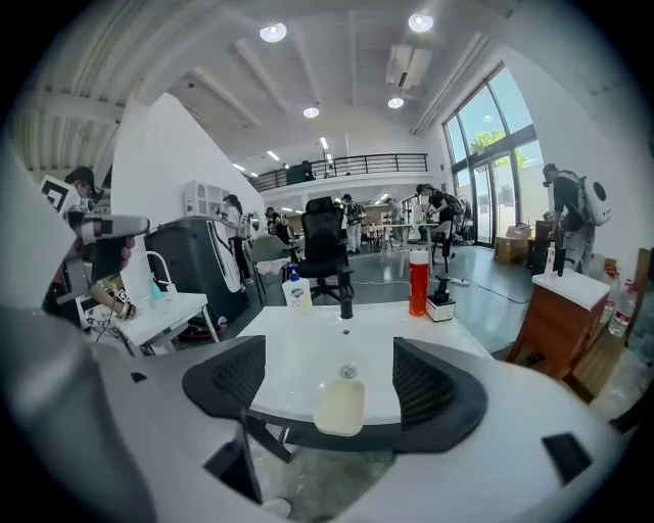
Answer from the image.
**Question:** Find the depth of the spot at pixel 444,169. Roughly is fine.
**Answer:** 4.2 metres

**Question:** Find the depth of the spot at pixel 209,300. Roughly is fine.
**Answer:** 1.1 metres

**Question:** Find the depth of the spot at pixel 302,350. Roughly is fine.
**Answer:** 0.4 metres

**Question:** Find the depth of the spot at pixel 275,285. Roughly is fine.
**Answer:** 2.3 metres

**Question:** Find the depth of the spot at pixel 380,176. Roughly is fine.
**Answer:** 5.3 metres

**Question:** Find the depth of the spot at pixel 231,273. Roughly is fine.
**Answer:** 1.5 metres

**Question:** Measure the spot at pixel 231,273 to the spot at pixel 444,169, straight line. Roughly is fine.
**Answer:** 6.7 metres

